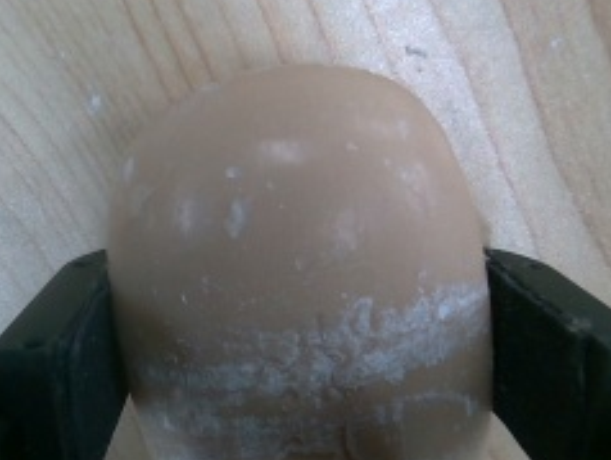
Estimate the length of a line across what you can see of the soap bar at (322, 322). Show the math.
True size ~ 5.1 cm
Edges: (120, 348), (485, 302)
Size in pixels = sqrt((485 - 120)**2 + (348 - 302)**2) = 368 px
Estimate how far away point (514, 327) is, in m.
0.08
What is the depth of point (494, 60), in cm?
9.0
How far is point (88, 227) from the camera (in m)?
0.10
